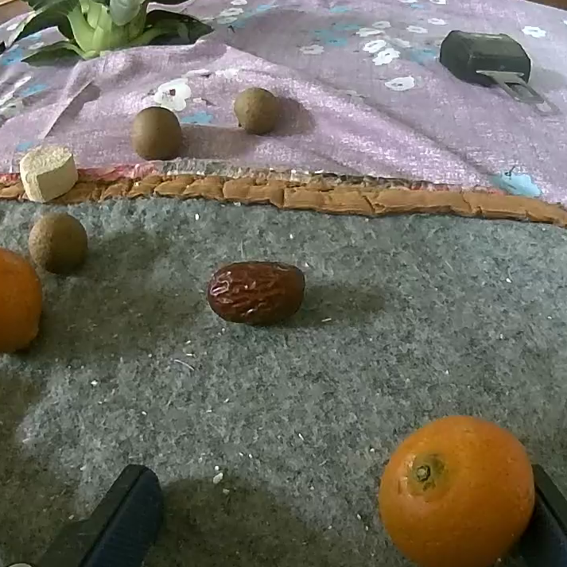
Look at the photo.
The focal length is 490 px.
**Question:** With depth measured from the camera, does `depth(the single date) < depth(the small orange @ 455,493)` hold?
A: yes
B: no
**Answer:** B

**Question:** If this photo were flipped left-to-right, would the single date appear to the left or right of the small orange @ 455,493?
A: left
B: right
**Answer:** B

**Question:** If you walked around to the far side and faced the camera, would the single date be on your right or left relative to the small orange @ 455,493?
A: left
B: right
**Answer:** B

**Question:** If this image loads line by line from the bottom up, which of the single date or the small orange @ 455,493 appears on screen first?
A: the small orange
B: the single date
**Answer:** A

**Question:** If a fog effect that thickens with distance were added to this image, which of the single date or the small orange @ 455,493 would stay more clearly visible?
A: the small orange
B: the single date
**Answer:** A

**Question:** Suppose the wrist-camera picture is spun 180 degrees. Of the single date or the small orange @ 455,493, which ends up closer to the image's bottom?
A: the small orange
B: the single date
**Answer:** B

